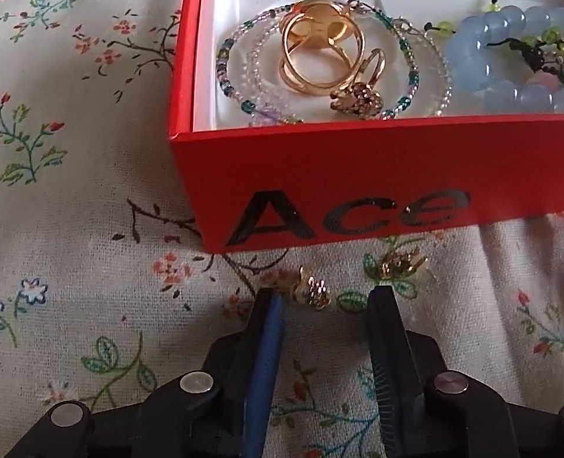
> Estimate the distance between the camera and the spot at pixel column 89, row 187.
It's roughly 13.2 cm from the lens.
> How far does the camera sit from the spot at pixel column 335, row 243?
The depth is 13.3 cm.
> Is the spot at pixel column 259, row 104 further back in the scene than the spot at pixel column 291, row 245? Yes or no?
No
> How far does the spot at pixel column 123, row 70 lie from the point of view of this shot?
I'd say 16.0 cm.
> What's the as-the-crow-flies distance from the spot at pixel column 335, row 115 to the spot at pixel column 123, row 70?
My estimate is 10.0 cm.
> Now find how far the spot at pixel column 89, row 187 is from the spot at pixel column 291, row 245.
It comes to 6.9 cm.
